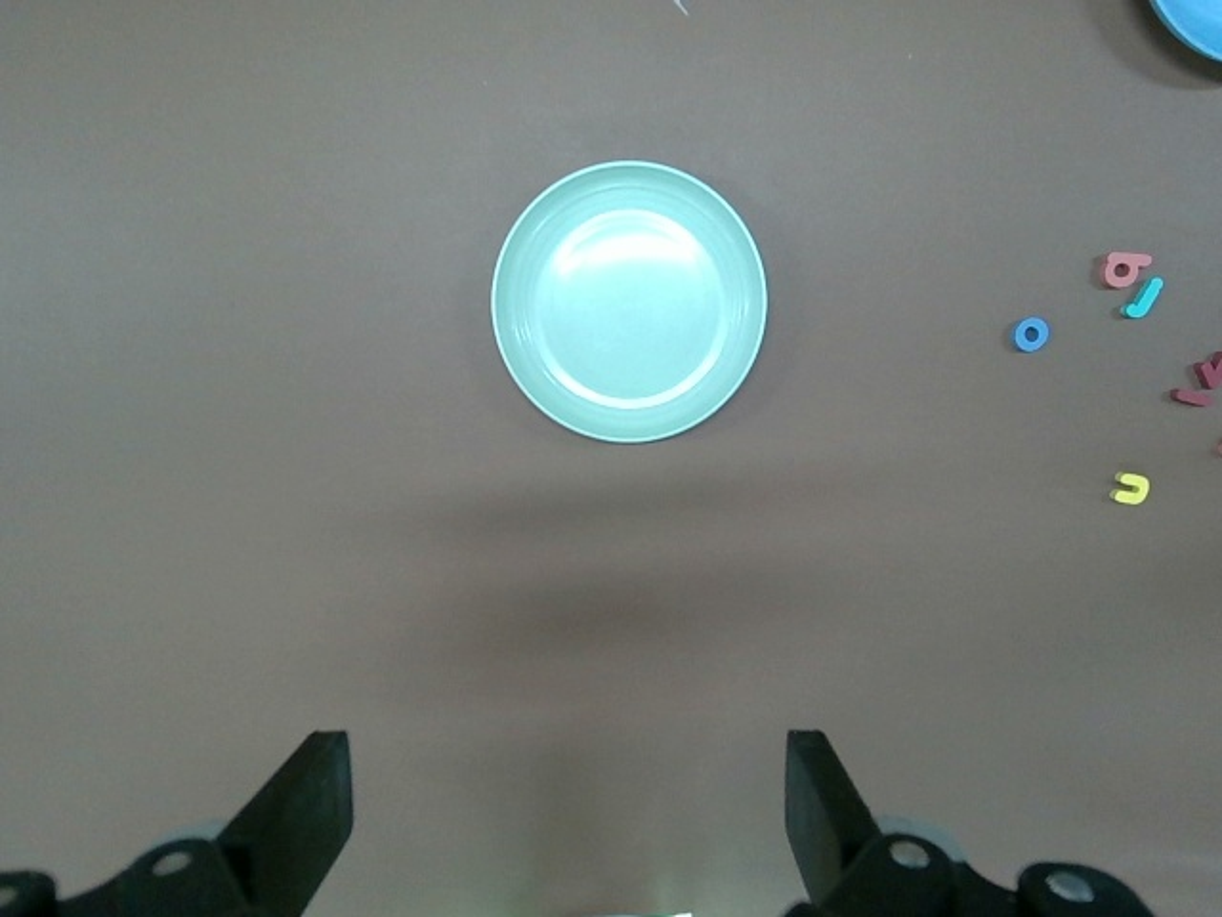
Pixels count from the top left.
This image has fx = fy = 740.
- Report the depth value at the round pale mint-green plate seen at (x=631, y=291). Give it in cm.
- 55.0 centimeters
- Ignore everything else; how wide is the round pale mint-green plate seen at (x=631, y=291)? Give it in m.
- 0.198 meters
